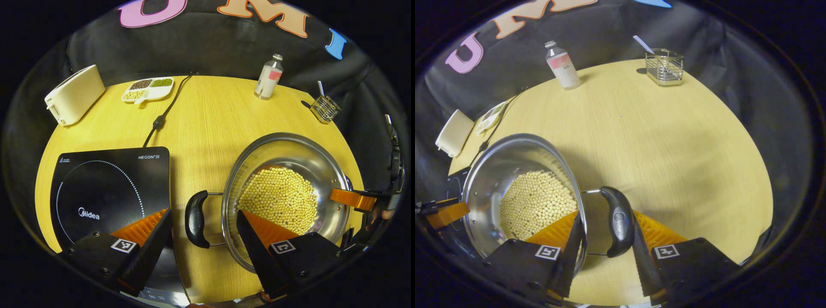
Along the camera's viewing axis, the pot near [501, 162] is 17 cm out.
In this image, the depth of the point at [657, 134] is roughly 23 cm.
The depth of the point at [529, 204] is 17 cm.
